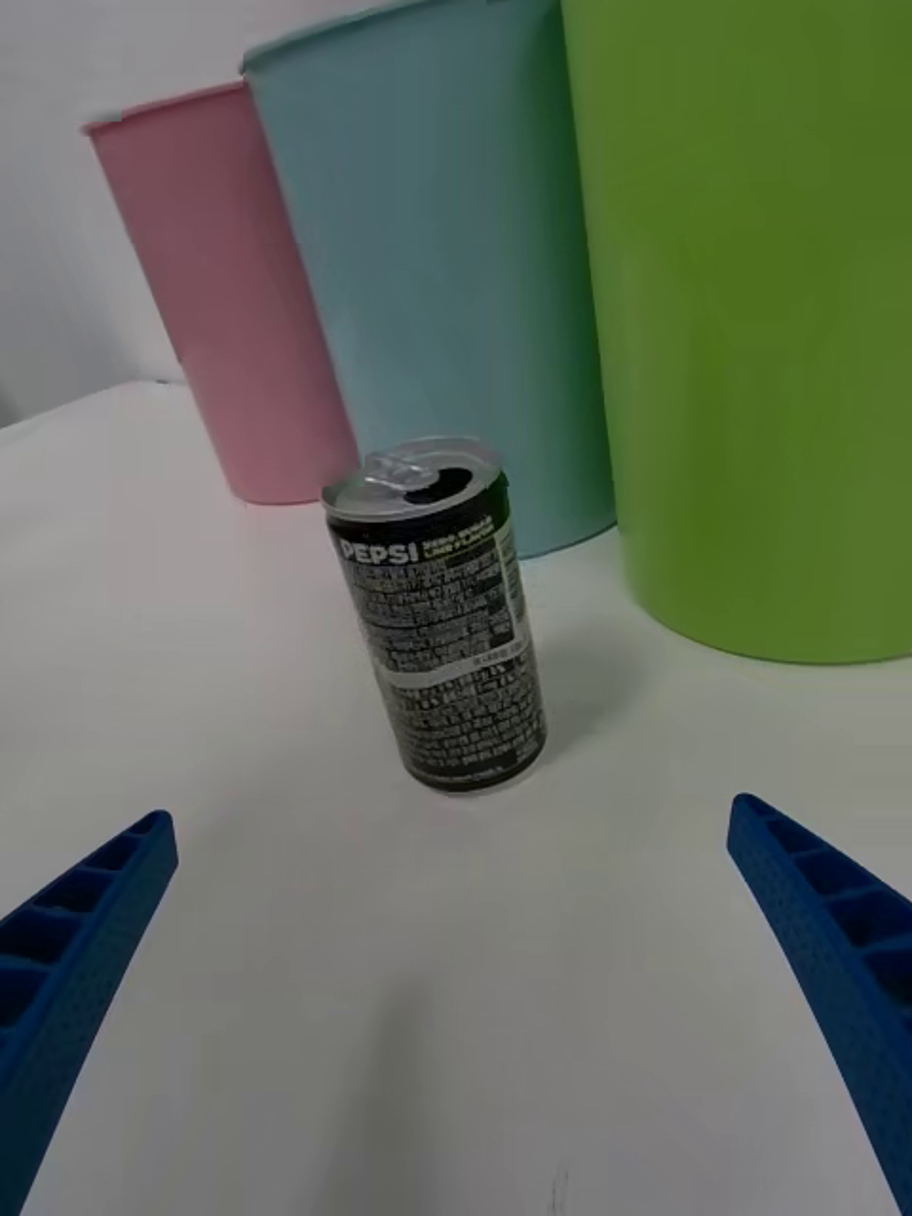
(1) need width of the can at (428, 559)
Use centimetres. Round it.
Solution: About 5 centimetres, judging by the image.
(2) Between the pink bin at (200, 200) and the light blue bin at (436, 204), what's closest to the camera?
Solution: the light blue bin
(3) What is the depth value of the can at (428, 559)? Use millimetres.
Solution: 194 millimetres from the camera.
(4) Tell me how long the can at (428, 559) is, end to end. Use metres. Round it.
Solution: I make the can at (428, 559) about 0.11 metres.
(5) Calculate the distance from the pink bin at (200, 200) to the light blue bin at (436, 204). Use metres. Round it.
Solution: Estimated: 0.17 metres.
